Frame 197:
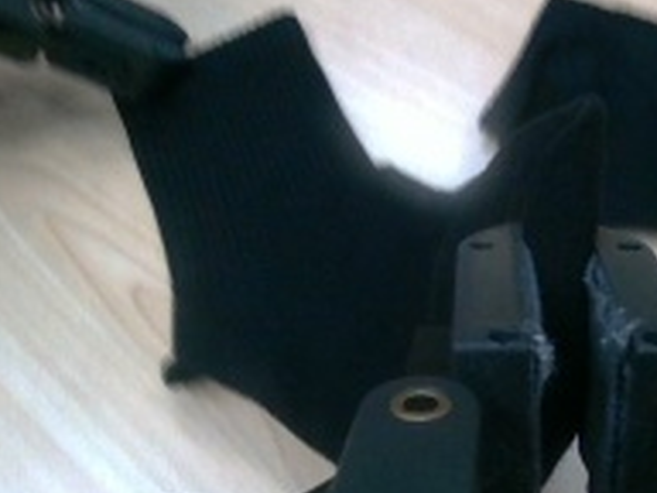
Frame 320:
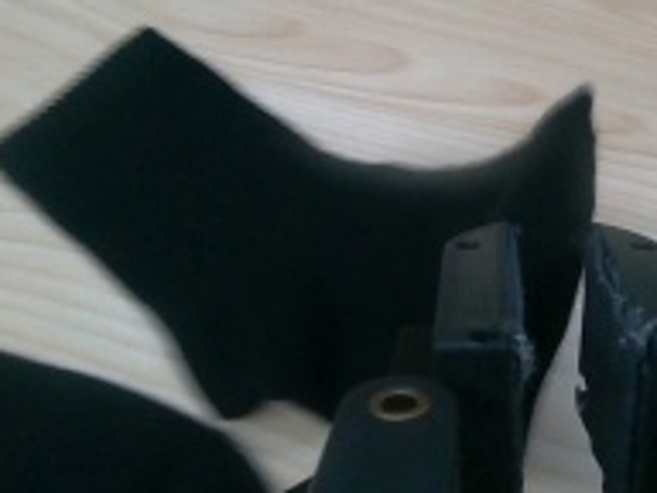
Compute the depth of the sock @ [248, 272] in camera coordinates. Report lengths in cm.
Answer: 23.7
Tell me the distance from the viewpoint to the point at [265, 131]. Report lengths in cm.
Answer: 26.1
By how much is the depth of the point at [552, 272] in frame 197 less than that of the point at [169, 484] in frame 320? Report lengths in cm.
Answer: 11.4
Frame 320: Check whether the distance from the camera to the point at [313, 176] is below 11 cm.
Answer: nope
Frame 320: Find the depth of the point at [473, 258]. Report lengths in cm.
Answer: 9.5
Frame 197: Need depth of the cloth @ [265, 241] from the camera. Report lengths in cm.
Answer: 24.8
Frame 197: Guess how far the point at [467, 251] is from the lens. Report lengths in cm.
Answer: 9.7
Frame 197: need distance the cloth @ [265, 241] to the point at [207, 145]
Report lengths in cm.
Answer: 4.9
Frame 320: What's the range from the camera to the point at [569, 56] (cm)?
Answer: 25.9
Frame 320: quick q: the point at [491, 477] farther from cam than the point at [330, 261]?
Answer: nope
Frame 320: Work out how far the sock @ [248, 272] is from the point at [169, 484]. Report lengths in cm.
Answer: 6.5
